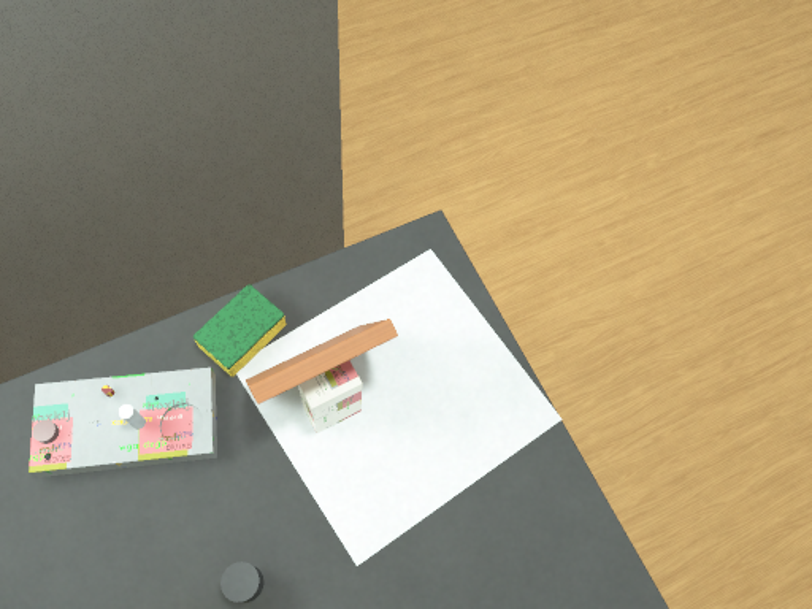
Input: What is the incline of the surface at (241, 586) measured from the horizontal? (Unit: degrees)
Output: 0
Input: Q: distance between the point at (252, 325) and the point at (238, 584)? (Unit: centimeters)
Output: 28
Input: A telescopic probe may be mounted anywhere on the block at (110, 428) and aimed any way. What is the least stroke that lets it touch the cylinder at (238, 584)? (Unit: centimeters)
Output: 12
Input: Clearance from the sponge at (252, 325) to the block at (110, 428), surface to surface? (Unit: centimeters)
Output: 1
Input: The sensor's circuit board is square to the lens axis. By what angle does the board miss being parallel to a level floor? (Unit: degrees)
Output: 23
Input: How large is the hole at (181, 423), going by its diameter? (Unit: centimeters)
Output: 5
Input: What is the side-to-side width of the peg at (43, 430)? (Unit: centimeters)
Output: 2
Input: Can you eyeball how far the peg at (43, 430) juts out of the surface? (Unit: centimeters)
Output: 1
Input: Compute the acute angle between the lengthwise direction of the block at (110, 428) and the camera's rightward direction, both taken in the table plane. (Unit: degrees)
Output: 7
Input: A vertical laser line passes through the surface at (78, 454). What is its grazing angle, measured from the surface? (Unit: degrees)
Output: 90
